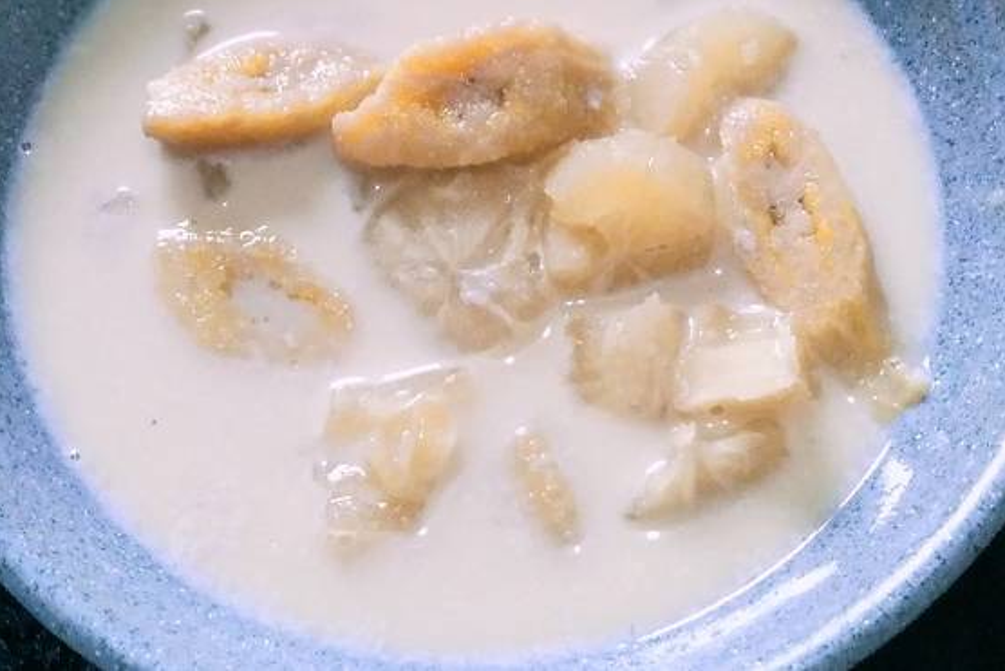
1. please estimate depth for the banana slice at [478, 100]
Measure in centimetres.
39.3 centimetres
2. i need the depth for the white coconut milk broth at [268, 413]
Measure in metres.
0.385 metres
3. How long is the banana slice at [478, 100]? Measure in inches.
1.7 inches
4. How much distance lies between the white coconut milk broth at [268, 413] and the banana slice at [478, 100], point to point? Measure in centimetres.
5.8 centimetres
